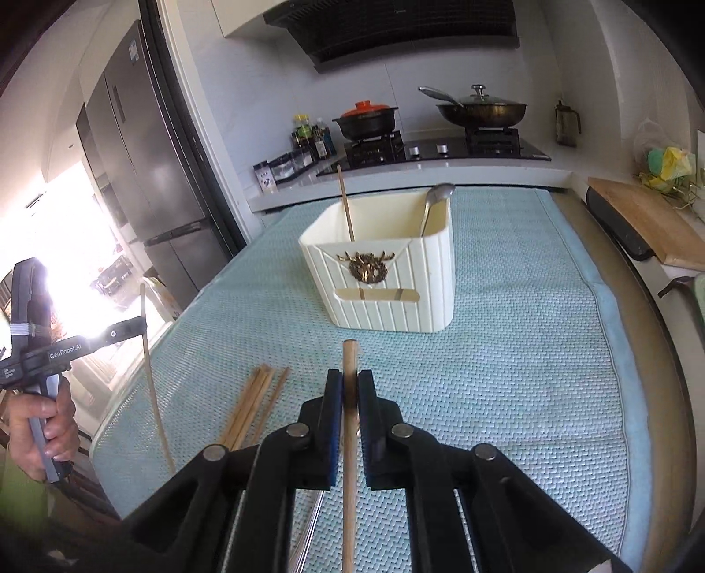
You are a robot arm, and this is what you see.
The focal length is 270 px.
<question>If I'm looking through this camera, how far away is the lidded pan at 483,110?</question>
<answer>The camera is 564 mm from the lidded pan at 483,110.</answer>
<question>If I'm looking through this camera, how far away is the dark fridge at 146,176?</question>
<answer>The camera is 874 mm from the dark fridge at 146,176.</answer>
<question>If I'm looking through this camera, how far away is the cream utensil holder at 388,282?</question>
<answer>The camera is 270 mm from the cream utensil holder at 388,282.</answer>
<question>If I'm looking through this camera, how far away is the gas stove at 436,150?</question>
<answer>The camera is 730 mm from the gas stove at 436,150.</answer>
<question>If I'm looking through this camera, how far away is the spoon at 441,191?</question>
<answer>The camera is 285 mm from the spoon at 441,191.</answer>
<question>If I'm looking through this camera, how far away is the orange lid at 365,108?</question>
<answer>The camera is 763 mm from the orange lid at 365,108.</answer>
